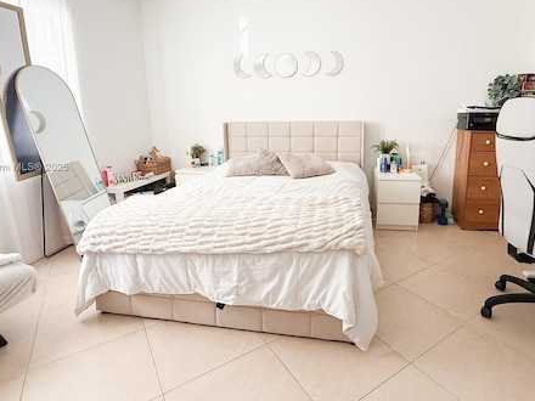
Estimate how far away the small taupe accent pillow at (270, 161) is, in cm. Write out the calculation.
Opposite edges: (256, 166), (284, 166)
True size ≈ 29.8 cm
Apparent size = 284 − 256 = 28 px
Focal length ≈ 300 px
Distance from the camera = focal length × true size / apparent size = 300 × 29.8 / 28 = 319.3 cm
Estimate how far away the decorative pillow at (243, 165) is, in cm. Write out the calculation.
Opposite edges: (227, 168), (256, 168)
True size ≈ 31.2 cm
Apparent size = 256 − 227 = 29 px
Distance from the camera = focal length × true size / apparent size = 300 × 31.2 / 29 = 322.8 cm
